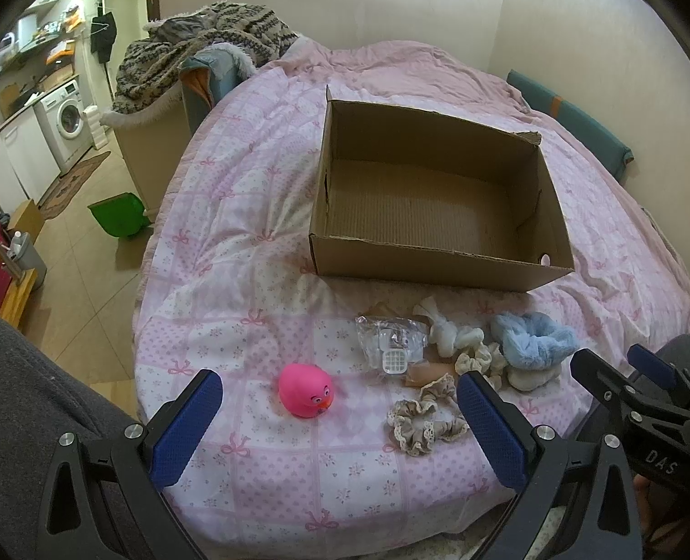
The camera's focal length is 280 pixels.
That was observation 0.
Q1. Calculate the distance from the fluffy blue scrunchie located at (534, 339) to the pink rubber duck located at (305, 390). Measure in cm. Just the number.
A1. 21.1

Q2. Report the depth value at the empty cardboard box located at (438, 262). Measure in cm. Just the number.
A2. 24.5

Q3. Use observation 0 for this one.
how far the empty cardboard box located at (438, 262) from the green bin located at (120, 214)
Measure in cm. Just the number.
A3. 114.7

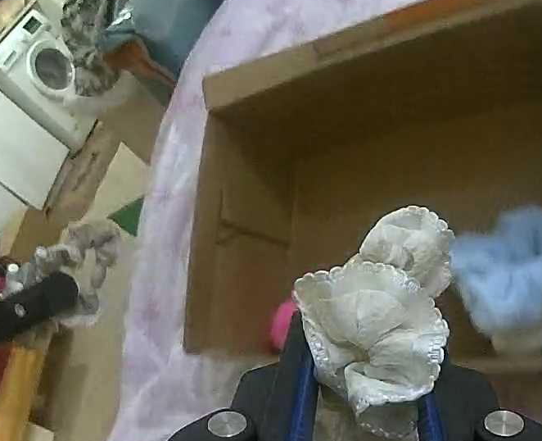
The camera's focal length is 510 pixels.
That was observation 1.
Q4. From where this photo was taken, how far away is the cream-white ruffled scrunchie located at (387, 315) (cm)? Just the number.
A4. 9.7

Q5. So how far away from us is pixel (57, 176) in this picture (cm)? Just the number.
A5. 281.2

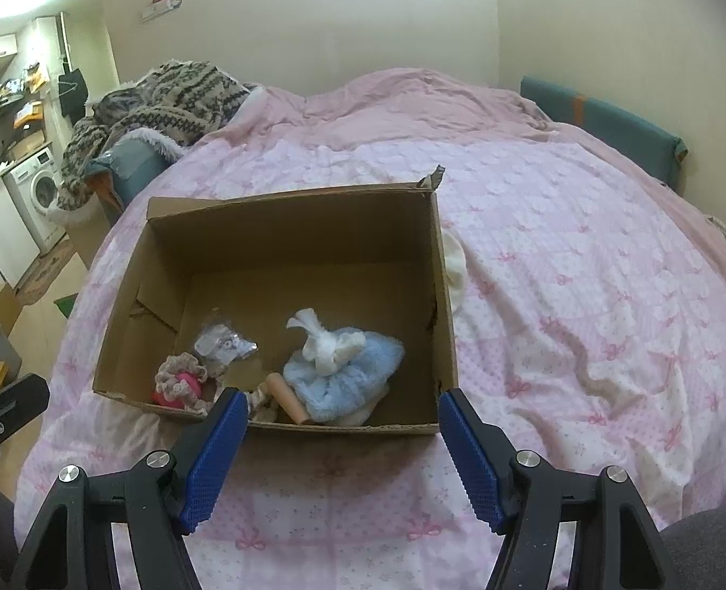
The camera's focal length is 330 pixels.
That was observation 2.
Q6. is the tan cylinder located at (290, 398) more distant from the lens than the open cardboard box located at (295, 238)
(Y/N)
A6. N

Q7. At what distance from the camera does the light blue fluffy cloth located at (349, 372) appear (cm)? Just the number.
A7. 24.2

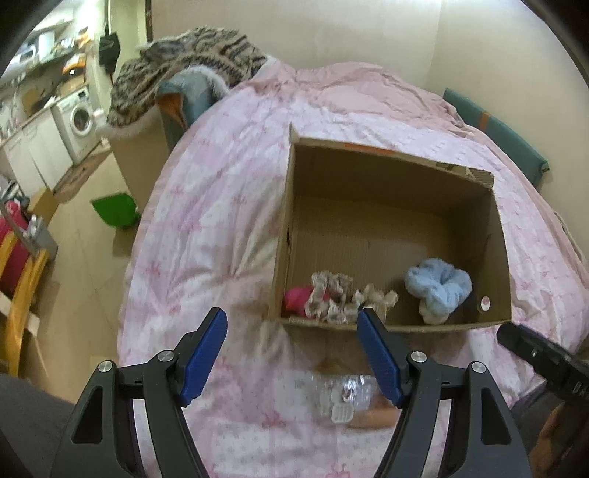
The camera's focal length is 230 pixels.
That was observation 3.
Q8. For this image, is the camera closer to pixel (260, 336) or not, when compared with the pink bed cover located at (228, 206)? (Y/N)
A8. Y

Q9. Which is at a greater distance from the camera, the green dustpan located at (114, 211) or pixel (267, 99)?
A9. green dustpan located at (114, 211)

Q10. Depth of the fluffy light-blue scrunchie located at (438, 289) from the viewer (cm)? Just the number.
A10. 22.2

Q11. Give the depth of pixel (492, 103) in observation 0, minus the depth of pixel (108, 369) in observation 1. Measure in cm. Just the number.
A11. -47.3

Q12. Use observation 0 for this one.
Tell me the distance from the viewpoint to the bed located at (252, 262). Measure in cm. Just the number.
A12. 29.4

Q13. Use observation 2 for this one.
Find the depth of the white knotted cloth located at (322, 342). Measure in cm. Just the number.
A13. 24.5

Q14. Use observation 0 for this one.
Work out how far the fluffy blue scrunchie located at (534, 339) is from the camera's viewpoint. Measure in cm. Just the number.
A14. 21.7

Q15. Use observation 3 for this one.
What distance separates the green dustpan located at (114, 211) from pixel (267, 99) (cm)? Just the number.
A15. 85.4

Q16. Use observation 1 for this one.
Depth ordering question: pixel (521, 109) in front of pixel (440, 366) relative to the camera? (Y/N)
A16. N

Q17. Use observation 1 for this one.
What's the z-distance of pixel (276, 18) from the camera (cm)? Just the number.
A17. 70.0

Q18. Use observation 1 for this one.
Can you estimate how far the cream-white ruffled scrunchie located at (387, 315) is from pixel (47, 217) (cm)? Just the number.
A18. 278.8

